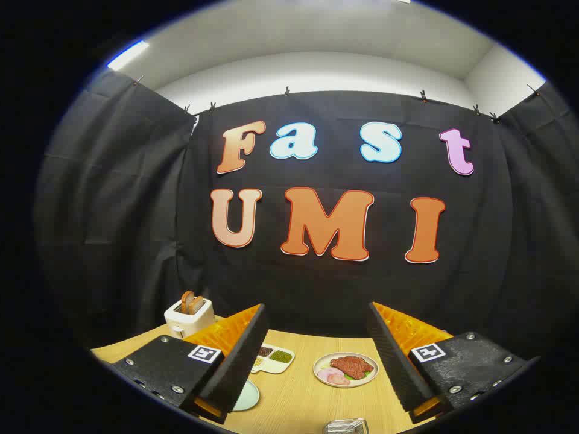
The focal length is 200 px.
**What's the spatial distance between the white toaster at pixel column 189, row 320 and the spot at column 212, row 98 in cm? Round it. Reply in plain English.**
The direct distance between the white toaster at pixel column 189, row 320 and the spot at column 212, row 98 works out to 145 centimetres.

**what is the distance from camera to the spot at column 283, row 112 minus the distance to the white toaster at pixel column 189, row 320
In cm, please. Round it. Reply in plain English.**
Relative to the white toaster at pixel column 189, row 320, the spot at column 283, row 112 is further back by 40 centimetres.

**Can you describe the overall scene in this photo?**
A wide fisheye view shows a light wooden table with food and dishes on it, with two dark gripper fingers reaching in from the sides. Behind the table, black curtains are hung up and decorated with large colourful letters.

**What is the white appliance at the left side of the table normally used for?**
It is normally used for toasting slices of bread.

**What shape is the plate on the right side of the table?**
The plate is round.

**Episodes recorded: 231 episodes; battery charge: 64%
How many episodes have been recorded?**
231 episodes have been recorded.

